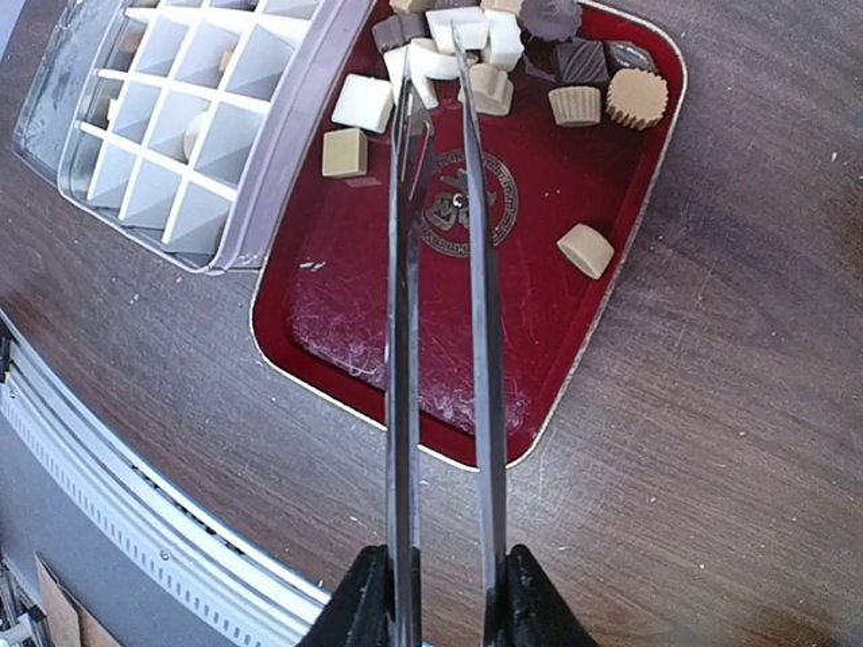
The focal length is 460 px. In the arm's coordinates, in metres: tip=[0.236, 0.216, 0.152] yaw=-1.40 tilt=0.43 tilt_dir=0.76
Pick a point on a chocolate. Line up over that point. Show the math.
Chocolate: pixel (394, 33)
Spot straight below the gripper: (445, 564)
Error right in the image ≈ -0.050 m
Error up in the image ≈ 0.193 m
Image right, in the arm's axes = (cos(yaw), sin(yaw)) = (cos(-1.40), sin(-1.40)) = (0.170, -0.985)
Image up, in the arm's axes = (-sin(yaw), cos(yaw)) = (0.985, 0.170)
Move = error right * image right + error up * image up = -0.050 * (0.170, -0.985) + 0.193 * (0.985, 0.170) = (0.182, 0.082) m
Target = tip + move = (0.236, 0.216) + (0.182, 0.082) = (0.418, 0.298) m
Length of the move = sqrt(0.182^2 + 0.082^2) = 0.200 m
Lined up before moving (within 0.02 m)? 0.200 >= 0.02, so no
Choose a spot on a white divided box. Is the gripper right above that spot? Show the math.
White divided box: pixel (193, 70)
Spot straight below the gripper: (445, 564)
Error right in the image ≈ -0.169 m
Error up in the image ≈ 0.195 m
Image right, in the arm's axes = (cos(yaw), sin(yaw)) = (cos(-1.40), sin(-1.40)) = (0.170, -0.985)
Image up, in the arm's axes = (-sin(yaw), cos(yaw)) = (0.985, 0.170)
Move = error right * image right + error up * image up = -0.169 * (0.170, -0.985) + 0.195 * (0.985, 0.170) = (0.163, 0.200) m
Target = tip + move = (0.236, 0.216) + (0.163, 0.200) = (0.399, 0.416) m
Length of the move = sqrt(0.163^2 + 0.200^2) = 0.258 m
Lined up (within 0.02 m)? 0.258 >= 0.02, so no
